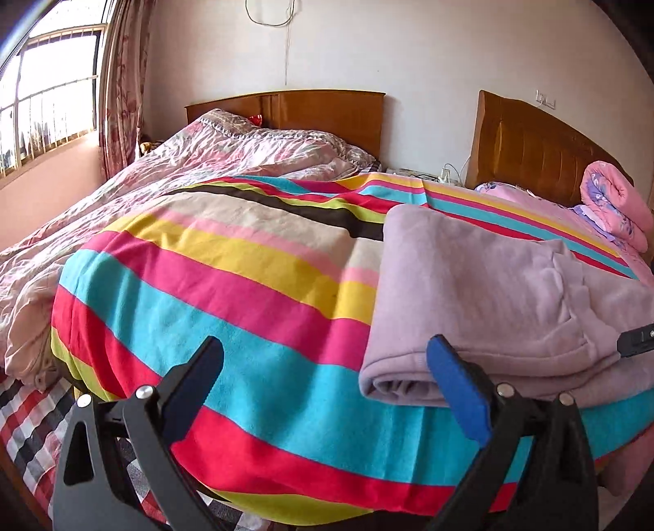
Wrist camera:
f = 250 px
**distance from camera to the pants at pixel (470, 294)?
(a) 9.2cm
(b) 5.7cm
(c) 15.0cm**
(c) 15.0cm

**If I'm looking through this camera, how far away is the point at (509, 242)?
(a) 200.5cm
(b) 93.4cm
(c) 20.3cm
(d) 43.5cm**
(c) 20.3cm

**closest to cam between the point at (143, 171) and the point at (328, 305)?
(a) the point at (143, 171)
(b) the point at (328, 305)**
(b) the point at (328, 305)

**What's the camera-distance offset of the point at (158, 151) beyond the point at (386, 362)?
(a) 106.1cm
(b) 156.9cm**
(a) 106.1cm

